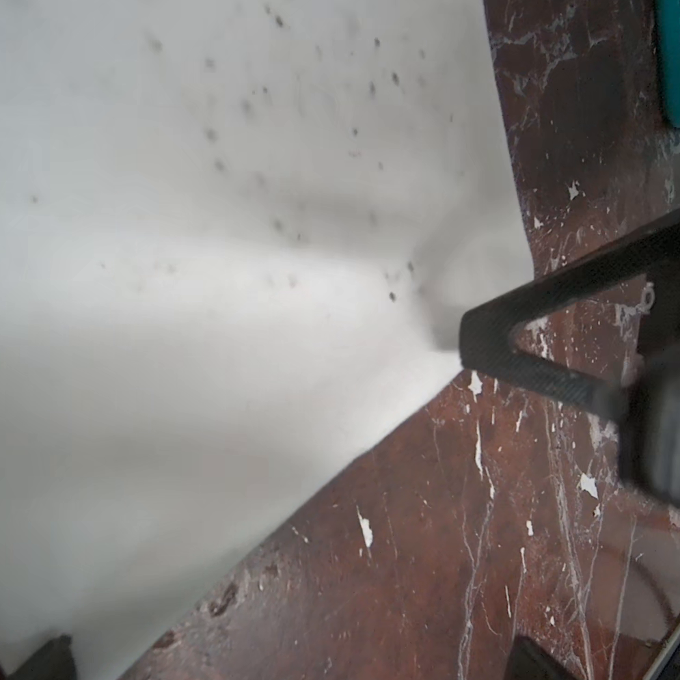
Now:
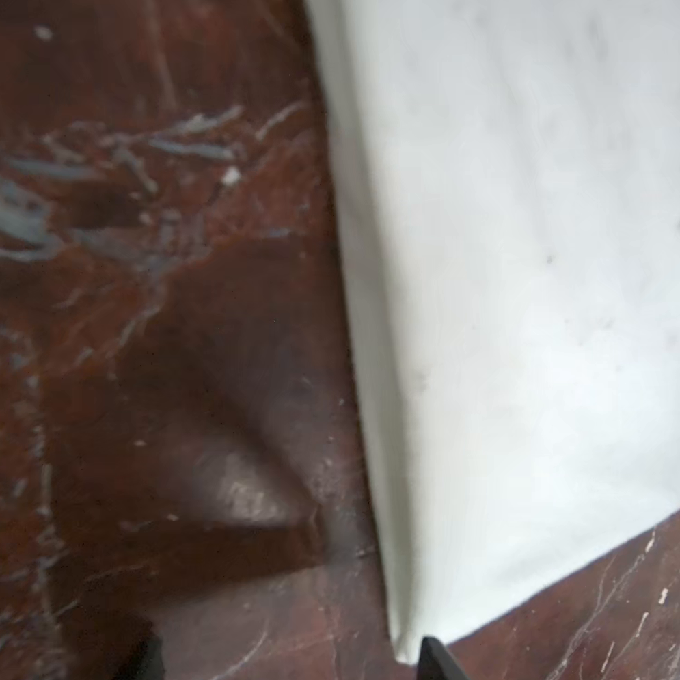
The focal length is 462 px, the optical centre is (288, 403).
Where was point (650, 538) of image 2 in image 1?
[489, 485]
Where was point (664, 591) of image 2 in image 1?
[528, 523]
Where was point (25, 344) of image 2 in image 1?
out of view
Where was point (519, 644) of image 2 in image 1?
[416, 626]
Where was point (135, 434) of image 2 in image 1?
out of view
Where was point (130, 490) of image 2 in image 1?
out of view
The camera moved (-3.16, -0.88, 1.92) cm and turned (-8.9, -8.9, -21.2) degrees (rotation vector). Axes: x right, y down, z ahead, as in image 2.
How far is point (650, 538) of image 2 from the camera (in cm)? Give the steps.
Match in image 1: (489, 485)
Lens distortion: small, but non-square pixels can throw off triangulation
Depth by eye ≈ 17.6 cm
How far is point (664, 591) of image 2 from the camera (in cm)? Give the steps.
Match in image 1: (528, 523)
Lens distortion: small, but non-square pixels can throw off triangulation
Depth by eye ≈ 19.8 cm
